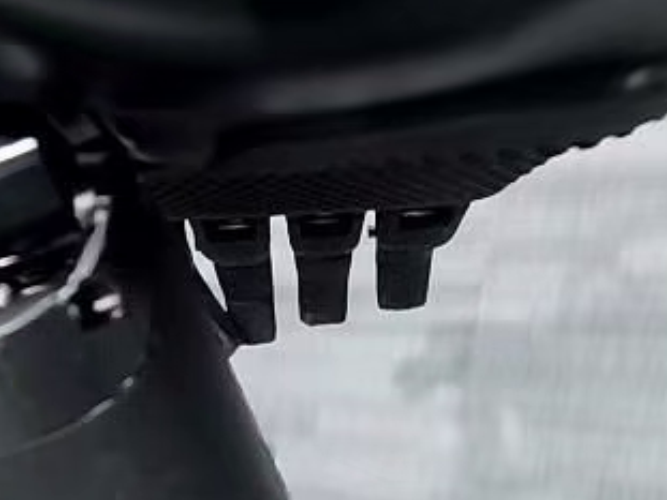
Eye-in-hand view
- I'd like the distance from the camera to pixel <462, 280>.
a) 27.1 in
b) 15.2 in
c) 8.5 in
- a) 27.1 in
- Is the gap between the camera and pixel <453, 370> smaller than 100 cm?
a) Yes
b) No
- a) Yes
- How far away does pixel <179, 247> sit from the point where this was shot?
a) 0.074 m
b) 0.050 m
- a) 0.074 m
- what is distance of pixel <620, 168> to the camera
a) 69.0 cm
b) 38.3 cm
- a) 69.0 cm
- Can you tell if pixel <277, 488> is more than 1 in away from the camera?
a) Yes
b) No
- a) Yes
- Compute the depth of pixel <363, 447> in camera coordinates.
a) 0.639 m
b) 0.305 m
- a) 0.639 m
